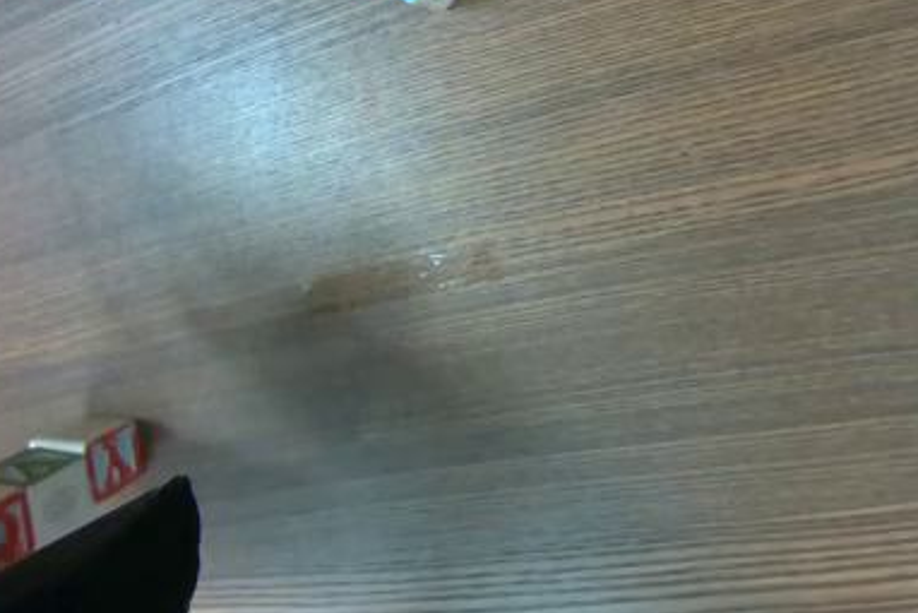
Does the end effector have to travel left to line up with the tower seen at (6,515)?
1) Yes 2) No
1
how far ahead along the gripper direction is the tower seen at (6,515)
1) 329 mm 2) 72 mm 3) 154 mm 4) 700 mm
3
